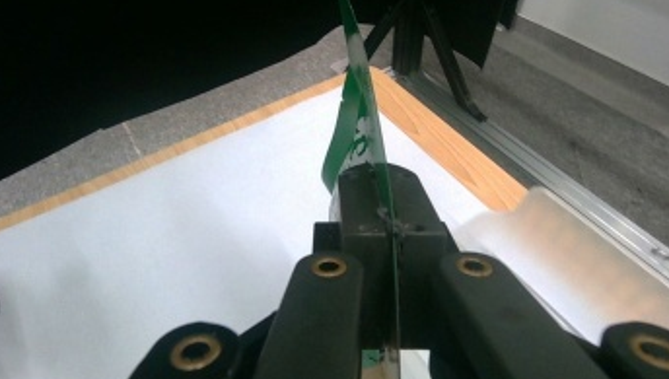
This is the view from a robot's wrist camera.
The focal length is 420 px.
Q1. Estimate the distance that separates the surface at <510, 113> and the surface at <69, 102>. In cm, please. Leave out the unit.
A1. 136.1

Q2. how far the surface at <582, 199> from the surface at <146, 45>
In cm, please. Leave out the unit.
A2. 129.9

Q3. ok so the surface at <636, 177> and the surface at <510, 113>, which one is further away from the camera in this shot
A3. surface at <510, 113>

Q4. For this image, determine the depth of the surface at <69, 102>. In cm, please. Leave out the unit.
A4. 114.4

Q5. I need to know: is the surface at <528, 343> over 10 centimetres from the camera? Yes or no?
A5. No

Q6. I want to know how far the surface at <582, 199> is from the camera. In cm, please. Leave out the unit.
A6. 119.9

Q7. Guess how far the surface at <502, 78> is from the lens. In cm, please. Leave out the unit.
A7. 155.0

